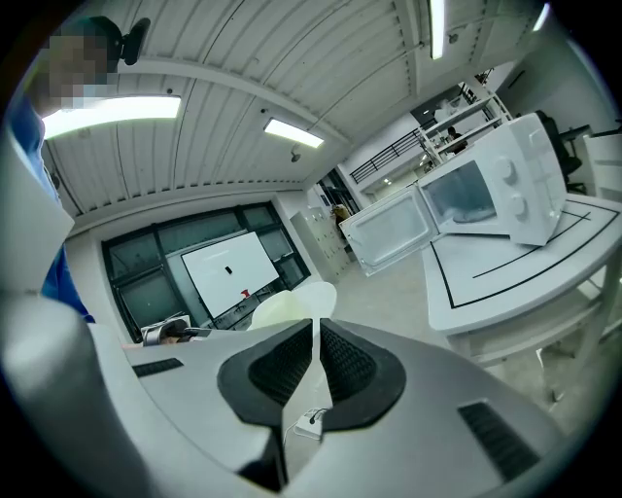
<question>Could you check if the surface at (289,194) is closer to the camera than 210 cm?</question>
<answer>No.</answer>
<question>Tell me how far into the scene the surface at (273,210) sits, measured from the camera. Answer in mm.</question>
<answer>3130 mm.</answer>
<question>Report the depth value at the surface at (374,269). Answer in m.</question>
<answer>0.522 m.</answer>
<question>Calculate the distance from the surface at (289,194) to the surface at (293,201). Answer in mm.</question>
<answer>220 mm.</answer>
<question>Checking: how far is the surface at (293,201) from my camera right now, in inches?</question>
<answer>129.6 in.</answer>
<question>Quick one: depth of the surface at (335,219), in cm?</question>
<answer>382.0 cm.</answer>
